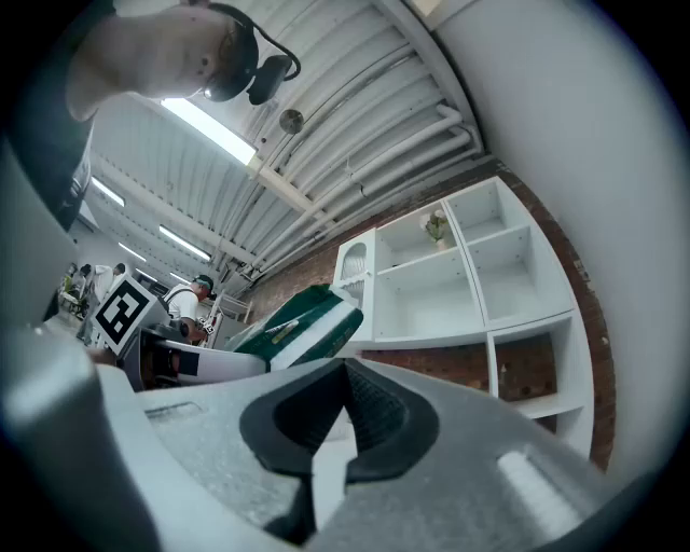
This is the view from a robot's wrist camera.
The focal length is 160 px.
Find the depth of the pack located at (x=305, y=322). [cm] Round it.
=> Its depth is about 16 cm.
Which is the more distant of pixel (x=360, y=225) and the small plant located at (x=435, y=228)?
=> Pixel (x=360, y=225) sits farther back.
please estimate depth for pixel (x=256, y=247)
[cm] Round it.
=> I'd say 306 cm.
Can you tell how far pixel (x=395, y=362) is from the camera, in cm? Round it.
=> Roughly 81 cm from the viewpoint.
depth check: pixel (x=450, y=148) vs pixel (x=298, y=352), which is farther
=> Pixel (x=450, y=148) sits farther back.
From this vantage point, how far off is pixel (x=445, y=170), in cm? Round it.
=> 111 cm.
Estimate depth: pixel (x=400, y=254). [cm] Round it.
=> Roughly 103 cm.
